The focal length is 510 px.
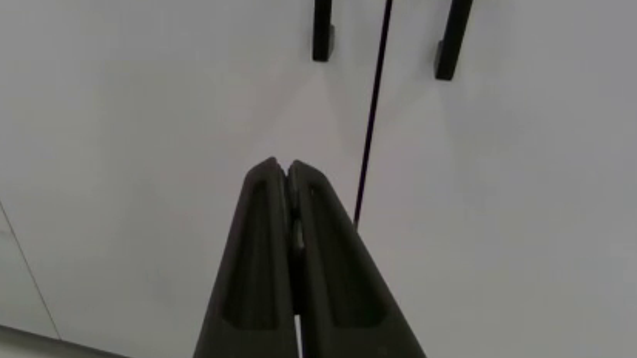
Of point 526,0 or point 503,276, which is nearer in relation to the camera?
point 526,0

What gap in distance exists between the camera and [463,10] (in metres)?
0.29

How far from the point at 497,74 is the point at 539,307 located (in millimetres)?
221

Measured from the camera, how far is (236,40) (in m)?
0.36

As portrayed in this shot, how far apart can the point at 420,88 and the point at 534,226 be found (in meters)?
0.14

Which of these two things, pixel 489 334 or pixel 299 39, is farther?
pixel 489 334

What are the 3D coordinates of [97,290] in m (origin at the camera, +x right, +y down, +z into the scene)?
(-0.263, 0.134, 0.575)

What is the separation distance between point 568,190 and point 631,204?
0.04 metres

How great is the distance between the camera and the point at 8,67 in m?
0.40

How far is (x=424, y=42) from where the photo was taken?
333 mm

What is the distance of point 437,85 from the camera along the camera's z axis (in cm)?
34.9

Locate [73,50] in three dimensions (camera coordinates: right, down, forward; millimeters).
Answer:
(-195, -102, 384)

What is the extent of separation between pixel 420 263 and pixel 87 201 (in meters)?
0.32

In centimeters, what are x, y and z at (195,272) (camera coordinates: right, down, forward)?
(-13.1, 10.0, 52.5)

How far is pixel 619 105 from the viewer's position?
34.0cm

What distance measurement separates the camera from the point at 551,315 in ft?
1.50

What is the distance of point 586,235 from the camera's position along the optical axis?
402mm

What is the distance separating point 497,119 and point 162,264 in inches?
14.00

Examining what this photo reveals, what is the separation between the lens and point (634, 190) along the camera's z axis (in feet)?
1.23

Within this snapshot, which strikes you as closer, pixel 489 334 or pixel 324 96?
pixel 324 96

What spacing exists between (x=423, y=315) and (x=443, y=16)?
279 mm
